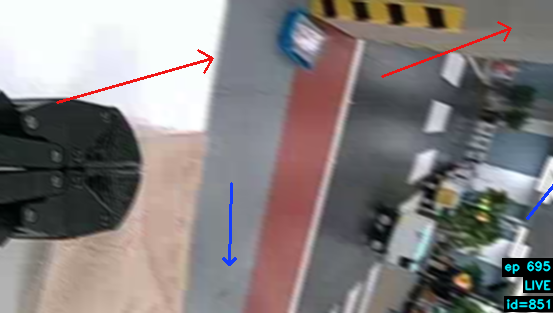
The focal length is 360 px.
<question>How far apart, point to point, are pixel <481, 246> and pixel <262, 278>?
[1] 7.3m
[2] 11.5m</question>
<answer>1</answer>
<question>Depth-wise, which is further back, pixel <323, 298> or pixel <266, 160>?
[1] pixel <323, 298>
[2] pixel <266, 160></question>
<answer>1</answer>
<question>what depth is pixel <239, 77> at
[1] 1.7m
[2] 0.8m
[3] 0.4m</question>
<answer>1</answer>
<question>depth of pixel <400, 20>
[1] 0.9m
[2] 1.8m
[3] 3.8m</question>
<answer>2</answer>
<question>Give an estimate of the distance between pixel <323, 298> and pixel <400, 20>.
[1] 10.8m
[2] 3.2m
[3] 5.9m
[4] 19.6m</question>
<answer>2</answer>
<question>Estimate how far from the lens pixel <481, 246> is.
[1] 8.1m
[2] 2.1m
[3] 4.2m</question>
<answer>1</answer>
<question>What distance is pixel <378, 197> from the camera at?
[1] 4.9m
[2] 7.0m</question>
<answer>1</answer>
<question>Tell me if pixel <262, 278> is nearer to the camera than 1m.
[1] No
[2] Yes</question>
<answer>1</answer>
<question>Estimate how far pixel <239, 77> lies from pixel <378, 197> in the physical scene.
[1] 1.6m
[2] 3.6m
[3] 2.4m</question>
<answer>2</answer>
